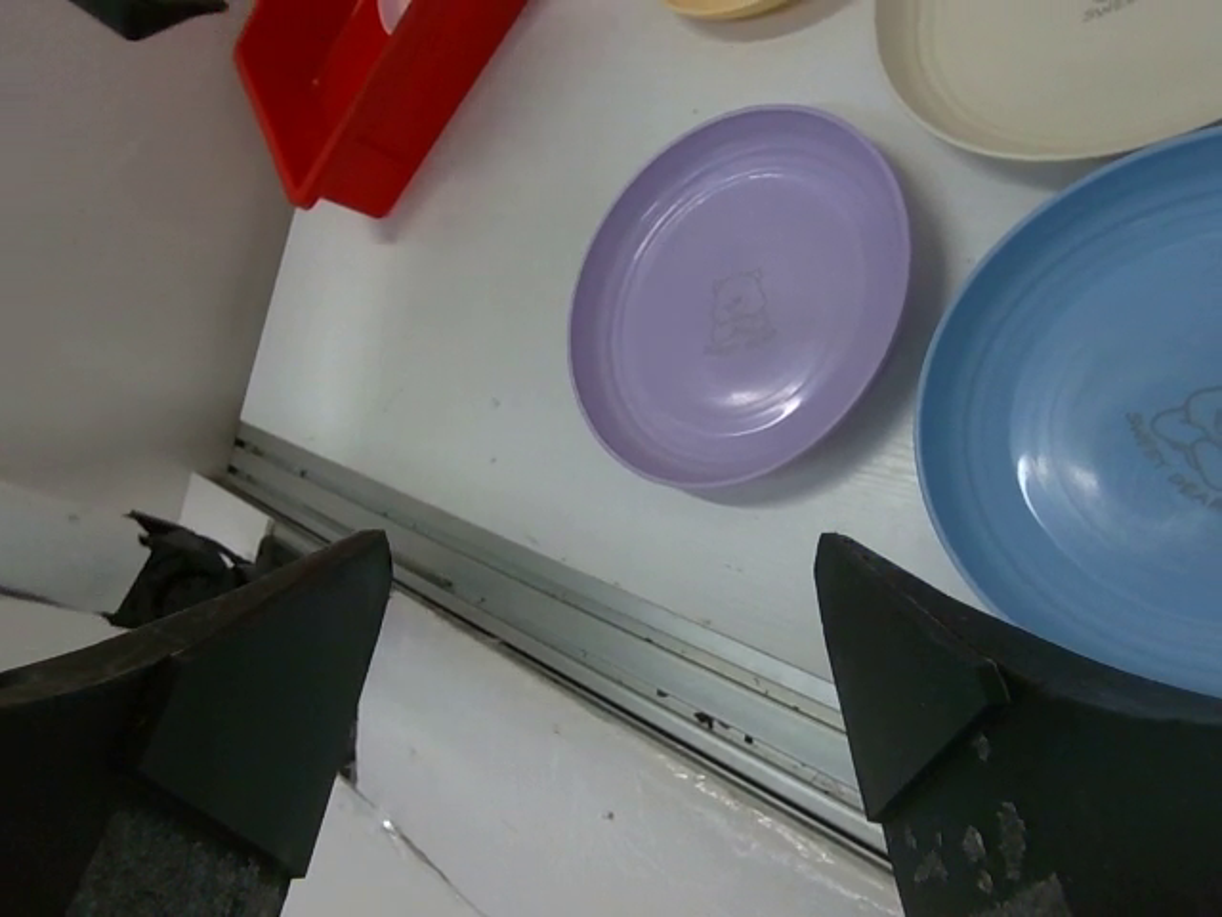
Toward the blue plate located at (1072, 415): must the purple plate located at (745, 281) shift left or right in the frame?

Right.

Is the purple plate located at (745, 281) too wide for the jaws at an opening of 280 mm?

No.

